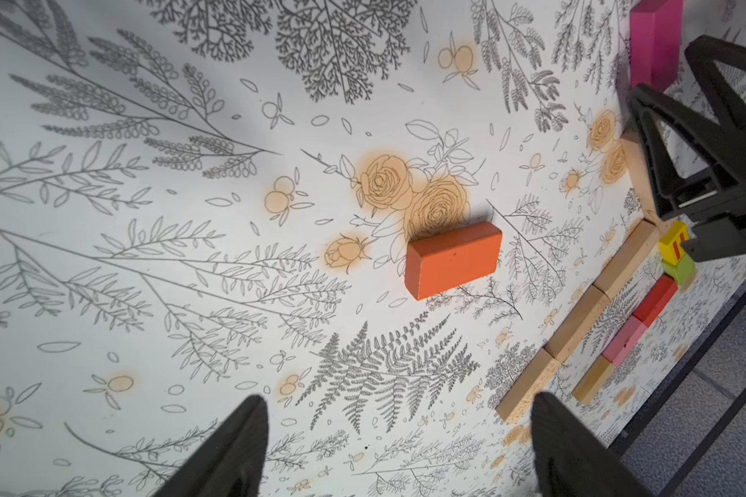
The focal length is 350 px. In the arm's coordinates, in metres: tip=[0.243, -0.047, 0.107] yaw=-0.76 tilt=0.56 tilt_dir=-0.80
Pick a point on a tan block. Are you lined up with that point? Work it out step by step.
Tan block: at (542, 366)
Going straight down, the gripper lands at: (290, 240)
Error right in the picture: about 0.209 m
Error up in the picture: about -0.194 m
Picture right, in the arm's axes = (cos(yaw), sin(yaw)) = (cos(-0.76), sin(-0.76)) = (0.725, -0.689)
Picture up, in the arm's axes = (-sin(yaw), cos(yaw)) = (0.689, 0.725)
Move = error right * picture right + error up * picture up = 0.209 * (0.725, -0.689) + (-0.194) * (0.689, 0.725) = (0.018, -0.285) m
Target = tip + move = (0.243, -0.047) + (0.018, -0.285) = (0.261, -0.332) m
Length of the move = sqrt(0.018^2 + (-0.285)^2) = 0.286 m
Lined up (within 0.02 m)? 0.286 >= 0.02, so no
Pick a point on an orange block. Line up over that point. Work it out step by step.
Orange block: at (454, 257)
Going straight down, the gripper lands at: (290, 240)
Error right in the picture: about 0.086 m
Error up in the picture: about -0.029 m
Picture right, in the arm's axes = (cos(yaw), sin(yaw)) = (cos(-0.76), sin(-0.76)) = (0.725, -0.689)
Picture up, in the arm's axes = (-sin(yaw), cos(yaw)) = (0.689, 0.725)
Move = error right * picture right + error up * picture up = 0.086 * (0.725, -0.689) + (-0.029) * (0.689, 0.725) = (0.042, -0.080) m
Target = tip + move = (0.243, -0.047) + (0.042, -0.080) = (0.285, -0.127) m
Length of the move = sqrt(0.042^2 + (-0.080)^2) = 0.090 m
Already lined up (within 0.02 m)? 0.090 >= 0.02, so no
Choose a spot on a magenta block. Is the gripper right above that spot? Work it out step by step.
Magenta block: at (658, 13)
Going straight down, the gripper lands at: (290, 240)
Error right in the picture: about 0.219 m
Error up in the picture: about 0.086 m
Picture right, in the arm's axes = (cos(yaw), sin(yaw)) = (cos(-0.76), sin(-0.76)) = (0.725, -0.689)
Picture up, in the arm's axes = (-sin(yaw), cos(yaw)) = (0.689, 0.725)
Move = error right * picture right + error up * picture up = 0.219 * (0.725, -0.689) + 0.086 * (0.689, 0.725) = (0.218, -0.089) m
Target = tip + move = (0.243, -0.047) + (0.218, -0.089) = (0.461, -0.136) m
Length of the move = sqrt(0.218^2 + (-0.089)^2) = 0.235 m
Lined up (within 0.02 m)? 0.235 >= 0.02, so no
